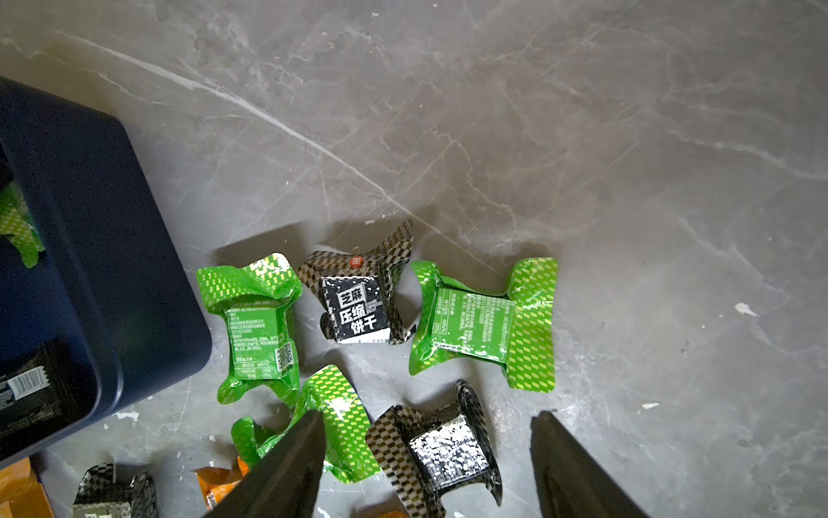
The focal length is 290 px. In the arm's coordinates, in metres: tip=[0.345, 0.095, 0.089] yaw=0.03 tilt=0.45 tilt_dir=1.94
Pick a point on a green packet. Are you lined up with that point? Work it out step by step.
Green packet: pixel (490, 326)
Going straight down, the gripper lands at: (442, 351)
Gap right in the image ~ 0.025 m
Gap up in the image ~ 0.015 m
Image right, in the arm's axes = (cos(yaw), sin(yaw)) = (cos(0.03), sin(0.03)) = (1.000, 0.030)
Image up, in the arm's axes = (-sin(yaw), cos(yaw)) = (-0.030, 1.000)
Move = gap right * image right + gap up * image up = 0.025 * (1.000, 0.030) + 0.015 * (-0.030, 1.000) = (0.025, 0.016) m
Goal = tip + move = (0.345, 0.095) + (0.025, 0.016) = (0.370, 0.111) m
Length of the move = sqrt(0.025**2 + 0.016**2) = 0.030 m
Lined up (within 0.02 m)? 0.030 >= 0.02, so no
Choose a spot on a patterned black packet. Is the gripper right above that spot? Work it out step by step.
Patterned black packet: pixel (432, 452)
Going straight down, the gripper lands at: (442, 351)
Gap right in the image ~ -0.005 m
Gap up in the image ~ -0.053 m
Image right, in the arm's axes = (cos(yaw), sin(yaw)) = (cos(0.03), sin(0.03)) = (1.000, 0.030)
Image up, in the arm's axes = (-sin(yaw), cos(yaw)) = (-0.030, 1.000)
Move = gap right * image right + gap up * image up = -0.005 * (1.000, 0.030) + (-0.053) * (-0.030, 1.000) = (-0.003, -0.053) m
Goal = tip + move = (0.345, 0.095) + (-0.003, -0.053) = (0.342, 0.042) m
Length of the move = sqrt((-0.003)**2 + (-0.053)**2) = 0.053 m
Lined up (within 0.02 m)? 0.053 >= 0.02, so no
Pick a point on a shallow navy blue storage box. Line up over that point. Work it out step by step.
Shallow navy blue storage box: pixel (105, 295)
Going straight down, the gripper lands at: (442, 351)
Gap right in the image ~ -0.172 m
Gap up in the image ~ 0.030 m
Image right, in the arm's axes = (cos(yaw), sin(yaw)) = (cos(0.03), sin(0.03)) = (1.000, 0.030)
Image up, in the arm's axes = (-sin(yaw), cos(yaw)) = (-0.030, 1.000)
Move = gap right * image right + gap up * image up = -0.172 * (1.000, 0.030) + 0.030 * (-0.030, 1.000) = (-0.173, 0.025) m
Goal = tip + move = (0.345, 0.095) + (-0.173, 0.025) = (0.172, 0.120) m
Length of the move = sqrt((-0.173)**2 + 0.025**2) = 0.175 m
Lined up before moving (within 0.02 m)? 0.175 >= 0.02, so no
